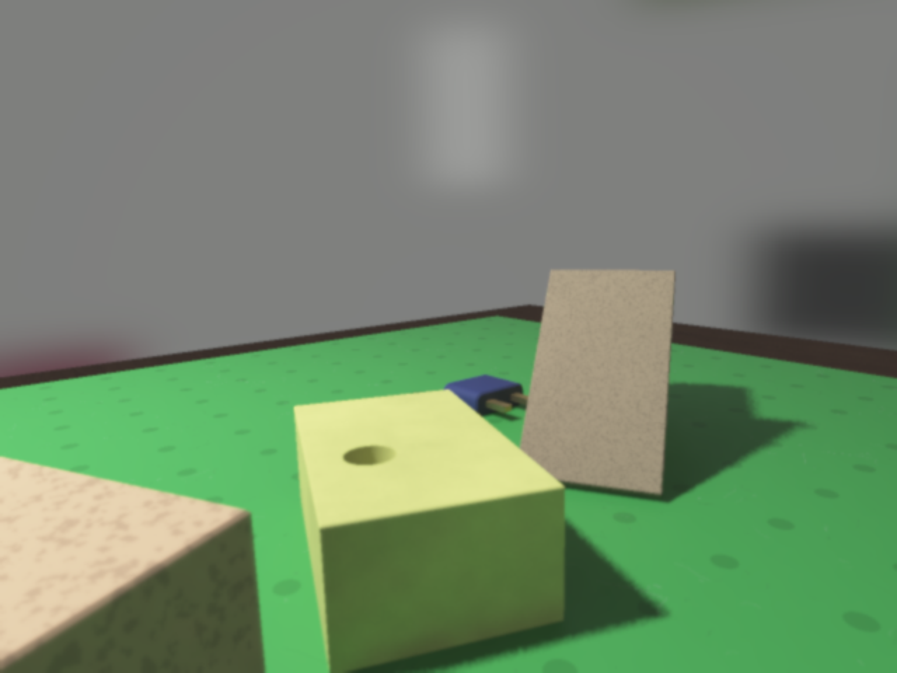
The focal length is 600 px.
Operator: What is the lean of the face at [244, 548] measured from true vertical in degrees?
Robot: 0 degrees
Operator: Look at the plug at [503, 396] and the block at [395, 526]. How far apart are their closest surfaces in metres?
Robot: 0.088 m
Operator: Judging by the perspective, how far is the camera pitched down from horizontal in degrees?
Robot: 11 degrees
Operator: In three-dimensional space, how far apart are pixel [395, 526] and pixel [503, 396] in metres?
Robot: 0.239 m
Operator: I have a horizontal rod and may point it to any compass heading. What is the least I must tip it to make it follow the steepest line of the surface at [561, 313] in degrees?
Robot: 50 degrees
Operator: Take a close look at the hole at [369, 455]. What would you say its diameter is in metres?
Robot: 0.019 m
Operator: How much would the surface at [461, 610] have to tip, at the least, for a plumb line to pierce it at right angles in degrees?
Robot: 90 degrees
